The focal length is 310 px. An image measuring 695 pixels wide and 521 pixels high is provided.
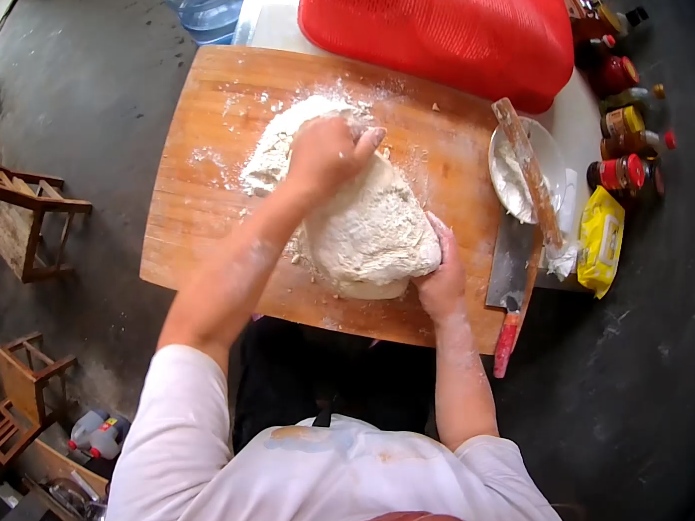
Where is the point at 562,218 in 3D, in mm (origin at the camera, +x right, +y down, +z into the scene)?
(418, -75, 476)

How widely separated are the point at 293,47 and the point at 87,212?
3.367 ft

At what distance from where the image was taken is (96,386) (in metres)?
0.921

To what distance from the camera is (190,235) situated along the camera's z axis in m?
0.420

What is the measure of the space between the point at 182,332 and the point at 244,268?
0.090 meters

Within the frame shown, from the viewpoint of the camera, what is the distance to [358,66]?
1.348 ft

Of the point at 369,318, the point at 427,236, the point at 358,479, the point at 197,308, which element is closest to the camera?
the point at 358,479

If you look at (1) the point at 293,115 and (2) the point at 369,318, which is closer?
(1) the point at 293,115

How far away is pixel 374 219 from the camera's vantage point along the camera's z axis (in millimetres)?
353

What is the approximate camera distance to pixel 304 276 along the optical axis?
441mm

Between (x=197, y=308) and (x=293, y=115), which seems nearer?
(x=197, y=308)

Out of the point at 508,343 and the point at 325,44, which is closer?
the point at 325,44

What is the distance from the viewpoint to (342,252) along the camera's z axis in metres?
0.364

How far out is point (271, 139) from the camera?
388 mm

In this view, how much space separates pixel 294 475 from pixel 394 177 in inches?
13.70

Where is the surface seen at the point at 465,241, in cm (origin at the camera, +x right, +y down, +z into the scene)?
(18.8, -2.8, 45.9)

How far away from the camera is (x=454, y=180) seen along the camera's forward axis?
446 mm

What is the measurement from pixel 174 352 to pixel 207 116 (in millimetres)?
351

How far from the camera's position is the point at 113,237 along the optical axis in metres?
0.899

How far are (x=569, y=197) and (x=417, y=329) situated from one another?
40.5 centimetres

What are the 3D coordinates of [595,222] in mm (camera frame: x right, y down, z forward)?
(528, -73, 479)

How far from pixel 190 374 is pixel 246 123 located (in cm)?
35.6

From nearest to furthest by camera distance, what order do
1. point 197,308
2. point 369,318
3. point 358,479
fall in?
point 358,479
point 197,308
point 369,318
